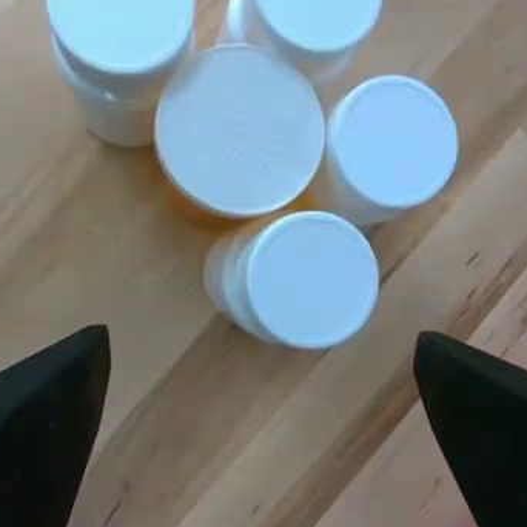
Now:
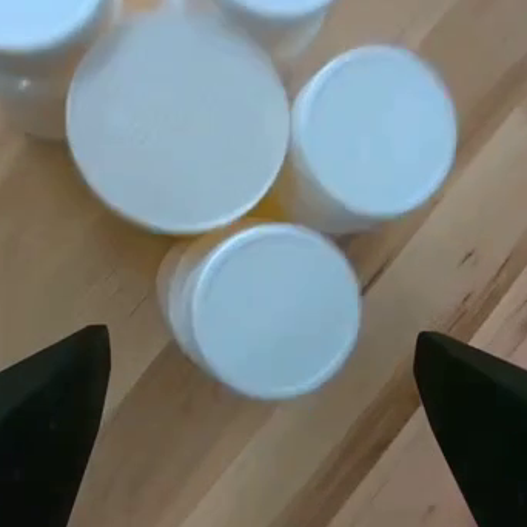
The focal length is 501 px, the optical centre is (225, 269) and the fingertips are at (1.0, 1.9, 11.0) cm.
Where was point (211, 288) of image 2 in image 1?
[262, 261]
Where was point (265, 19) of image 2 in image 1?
[308, 51]
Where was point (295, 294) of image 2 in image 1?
[328, 267]
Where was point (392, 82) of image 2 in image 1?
[407, 104]
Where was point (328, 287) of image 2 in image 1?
[355, 262]
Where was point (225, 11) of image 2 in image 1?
[276, 45]
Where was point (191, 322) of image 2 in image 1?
[246, 289]
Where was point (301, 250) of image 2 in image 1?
[333, 232]
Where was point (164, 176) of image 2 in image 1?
[228, 171]
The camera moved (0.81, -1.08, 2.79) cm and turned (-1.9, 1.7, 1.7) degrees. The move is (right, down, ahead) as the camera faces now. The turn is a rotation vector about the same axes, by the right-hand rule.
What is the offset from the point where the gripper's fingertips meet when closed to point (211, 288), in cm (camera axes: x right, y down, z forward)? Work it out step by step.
Match in image 1: (262, 261)
Lens distortion: small
Corrected for the turn = (262, 261) rotated by (1.9, -1.7, -1.7) degrees = (247, 244)
Parallax in y = 244 - 288 = -44 px
Pixels from centre = 244 - 269 = -25 px
Depth = (focal length · move down - pixels from centre · move ahead) / parallax = (501 · (-1.08) - (-25) · 2.79) / (-44) = (-541.08 - (-69.75)) / (-44) = -471.33 / (-44) = 10.7 cm
Right of the camera = (x - centre x) · depth / focal length = (211 - 225) · 10.7 / 501 = -0.3 cm
Down from the camera = (y - centre y) · depth / focal length = (288 - 269) · 10.7 / 501 = 0.4 cm
From the fingertips = (right, down, depth) - fingertips = (-0.3, 0.4, 10.7) - (1.0, 1.9, 11.0) = (-1.3, -1.5, -0.3) cm
Is that point where the fingertips would close? maybe
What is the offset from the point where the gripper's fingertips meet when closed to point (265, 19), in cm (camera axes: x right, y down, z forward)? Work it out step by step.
Match in image 1: (308, 51)
Lens distortion: small
Corrected for the turn = (308, 51) rotated by (1.9, -1.7, -1.7) degrees = (287, 30)
Parallax in x = 287 - 265 = 22 px
Pixels from centre = 287 - 225 = 62 px
Depth = (focal length · move right - pixels from centre · move ahead) / parallax = (501 · 0.81 - 62 · 2.79) / 22 = (405.81 - 172.98) / 22 = 232.83 / 22 = 10.6 cm
Right of the camera = (x - centre x) · depth / focal length = (265 - 225) · 10.6 / 501 = 0.8 cm
Down from the camera = (y - centre y) · depth / focal length = (19 - 269) · 10.6 / 501 = -5.3 cm
From the fingertips = (right, down, depth) - fingertips = (0.8, -5.3, 10.6) - (1.0, 1.9, 11.0) = (-0.2, -7.2, -0.4) cm
Is that point where the fingertips would close? no
